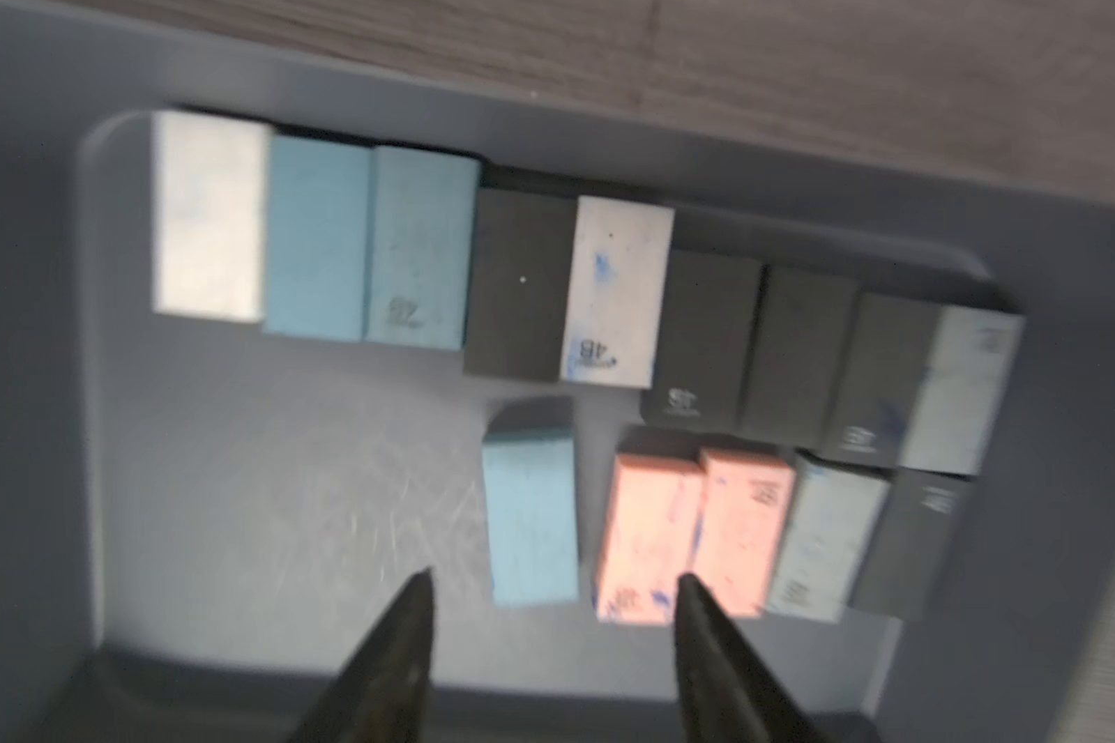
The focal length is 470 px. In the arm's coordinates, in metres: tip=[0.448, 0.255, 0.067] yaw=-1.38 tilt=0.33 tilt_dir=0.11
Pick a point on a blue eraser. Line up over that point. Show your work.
Blue eraser: pixel (532, 521)
Where the gripper would land: (564, 511)
Gap right in the picture ≈ -0.009 m
Gap up in the picture ≈ -0.003 m
Picture right, in the arm's axes = (cos(yaw), sin(yaw)) = (cos(-1.38), sin(-1.38)) = (0.190, -0.982)
Picture up, in the arm's axes = (-sin(yaw), cos(yaw)) = (0.982, 0.190)
Move = gap right × picture right + gap up × picture up = -0.009 × (0.190, -0.982) + (-0.003) × (0.982, 0.190) = (-0.005, 0.008) m
New position = tip + move = (0.448, 0.255) + (-0.005, 0.008) = (0.443, 0.263) m
Distance to move = √((-0.005)² + 0.008²) = 0.009 m
Lined up before the move (within 0.02 m)? 0.009 < 0.02, so yes
